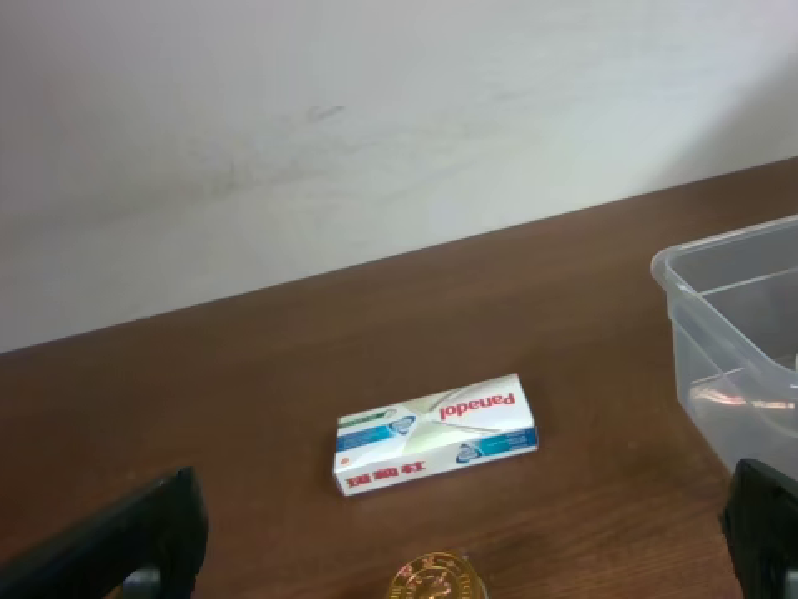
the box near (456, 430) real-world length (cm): 12.2
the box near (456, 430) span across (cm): 4.8
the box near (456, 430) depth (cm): 32.6
